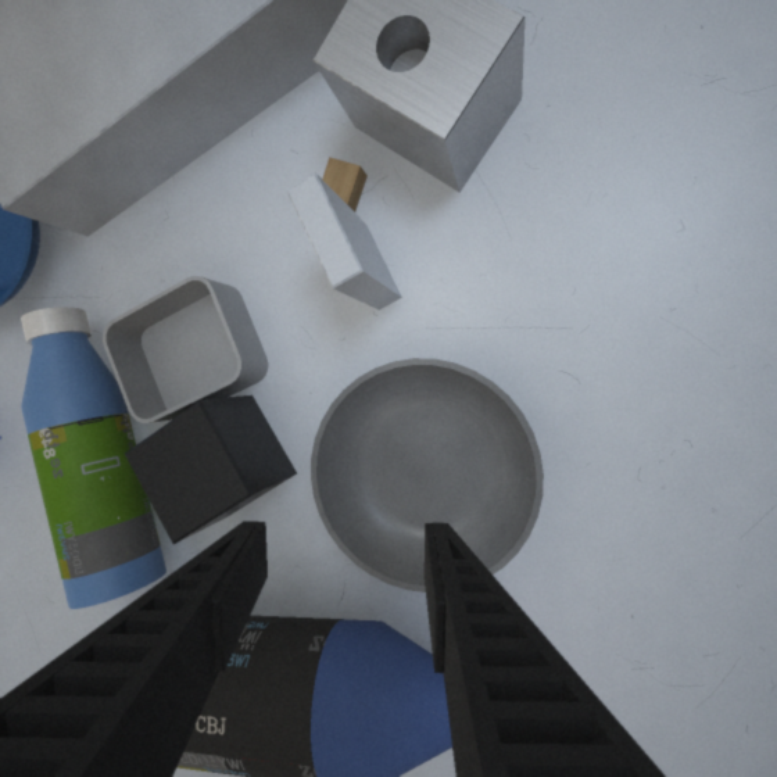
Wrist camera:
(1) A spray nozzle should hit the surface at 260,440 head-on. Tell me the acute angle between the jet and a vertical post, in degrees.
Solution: 90
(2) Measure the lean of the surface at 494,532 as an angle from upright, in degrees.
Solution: 49
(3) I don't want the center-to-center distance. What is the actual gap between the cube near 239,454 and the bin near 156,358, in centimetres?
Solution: 0.5
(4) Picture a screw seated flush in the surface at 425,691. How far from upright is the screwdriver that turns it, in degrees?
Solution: 53
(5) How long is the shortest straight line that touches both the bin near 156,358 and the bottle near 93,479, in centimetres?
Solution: 0.9
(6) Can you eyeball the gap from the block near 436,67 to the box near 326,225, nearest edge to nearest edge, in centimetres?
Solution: 3.7
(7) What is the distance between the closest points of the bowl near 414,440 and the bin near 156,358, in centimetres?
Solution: 4.6
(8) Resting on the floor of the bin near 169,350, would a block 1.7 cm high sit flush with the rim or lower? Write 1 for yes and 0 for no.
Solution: 1
